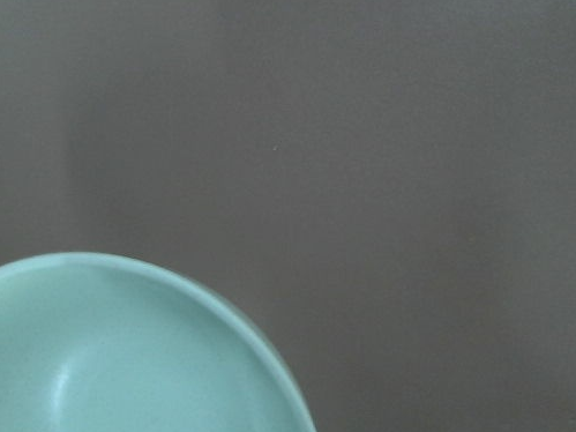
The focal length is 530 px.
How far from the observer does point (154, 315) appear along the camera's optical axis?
0.651ft

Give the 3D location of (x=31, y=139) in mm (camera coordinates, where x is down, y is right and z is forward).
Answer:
(-49, -162, 332)

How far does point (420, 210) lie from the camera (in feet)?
0.900

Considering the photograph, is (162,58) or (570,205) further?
(162,58)

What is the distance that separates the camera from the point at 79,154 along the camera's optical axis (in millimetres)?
324

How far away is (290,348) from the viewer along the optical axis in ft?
0.979

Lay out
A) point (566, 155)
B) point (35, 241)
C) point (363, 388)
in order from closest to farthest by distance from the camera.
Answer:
point (566, 155), point (363, 388), point (35, 241)

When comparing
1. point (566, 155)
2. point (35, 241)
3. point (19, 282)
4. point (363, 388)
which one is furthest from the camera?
point (35, 241)

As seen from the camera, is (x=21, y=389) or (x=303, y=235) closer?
(x=21, y=389)

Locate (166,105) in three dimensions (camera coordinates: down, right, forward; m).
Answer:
(-0.064, -0.070, 0.306)

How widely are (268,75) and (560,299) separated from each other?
0.608 ft

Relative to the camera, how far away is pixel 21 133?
13.15 inches

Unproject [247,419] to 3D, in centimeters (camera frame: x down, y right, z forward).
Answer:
(7.4, -1.5, 19.6)

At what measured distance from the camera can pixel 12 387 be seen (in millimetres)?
195

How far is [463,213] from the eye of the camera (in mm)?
269

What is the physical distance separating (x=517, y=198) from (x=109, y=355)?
0.198 m

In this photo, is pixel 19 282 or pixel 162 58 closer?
pixel 19 282

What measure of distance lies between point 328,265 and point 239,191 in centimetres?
6.4

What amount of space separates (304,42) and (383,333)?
16.0cm

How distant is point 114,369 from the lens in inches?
7.72

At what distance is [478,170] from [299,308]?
0.388ft

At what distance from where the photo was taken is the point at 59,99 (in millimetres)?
324

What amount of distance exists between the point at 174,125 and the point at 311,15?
9.8cm
